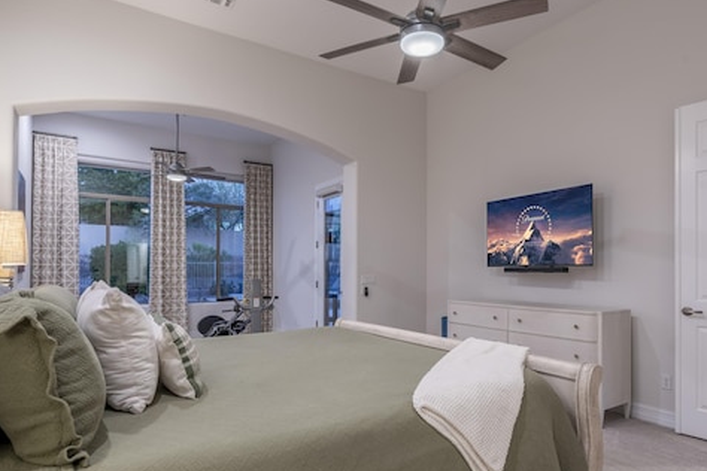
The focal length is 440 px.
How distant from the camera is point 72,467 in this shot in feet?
3.17

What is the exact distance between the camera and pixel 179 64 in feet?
13.2

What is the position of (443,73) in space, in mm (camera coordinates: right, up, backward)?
(1027, 1811, -5027)

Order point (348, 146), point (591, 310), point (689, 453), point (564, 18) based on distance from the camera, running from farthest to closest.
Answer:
point (348, 146) > point (564, 18) > point (591, 310) > point (689, 453)

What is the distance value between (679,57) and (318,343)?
334 cm

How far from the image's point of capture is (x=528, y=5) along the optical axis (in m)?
2.31

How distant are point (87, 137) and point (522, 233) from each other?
6119 millimetres

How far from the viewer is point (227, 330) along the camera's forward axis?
659 centimetres

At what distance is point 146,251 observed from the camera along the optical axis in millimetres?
7158

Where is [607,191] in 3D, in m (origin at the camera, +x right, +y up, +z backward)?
(2.14, 0.36, -3.60)

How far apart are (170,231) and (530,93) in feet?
17.9

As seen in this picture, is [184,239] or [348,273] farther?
[184,239]

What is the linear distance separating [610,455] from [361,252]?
3000mm

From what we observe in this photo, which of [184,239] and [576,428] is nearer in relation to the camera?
[576,428]

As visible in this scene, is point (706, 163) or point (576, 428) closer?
point (576, 428)

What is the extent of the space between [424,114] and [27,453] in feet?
17.1

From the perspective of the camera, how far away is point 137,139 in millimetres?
7039

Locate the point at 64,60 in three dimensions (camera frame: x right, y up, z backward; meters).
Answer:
(-2.19, 1.33, -3.60)

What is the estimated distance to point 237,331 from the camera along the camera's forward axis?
6539mm

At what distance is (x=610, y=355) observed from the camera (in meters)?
3.15

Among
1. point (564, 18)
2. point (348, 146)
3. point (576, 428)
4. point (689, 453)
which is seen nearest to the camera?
point (576, 428)

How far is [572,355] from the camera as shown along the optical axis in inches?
128

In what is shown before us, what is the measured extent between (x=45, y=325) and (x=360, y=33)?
3.95 metres
